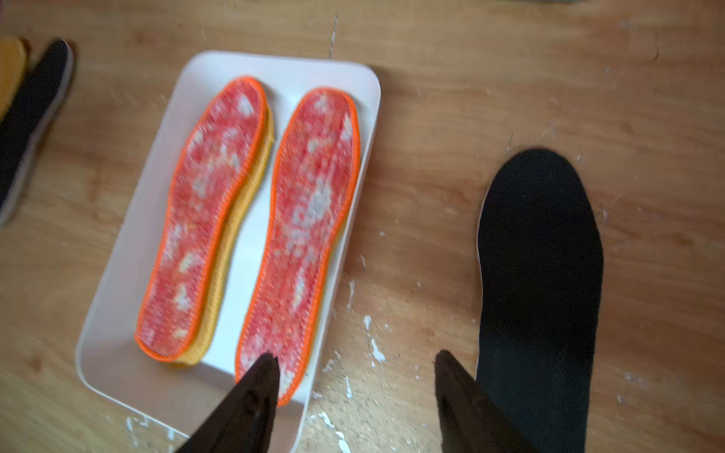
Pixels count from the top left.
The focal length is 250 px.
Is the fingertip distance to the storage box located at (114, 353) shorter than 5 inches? no
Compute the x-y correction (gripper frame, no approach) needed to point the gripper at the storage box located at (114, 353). left 7.8 inches and down 3.8 inches
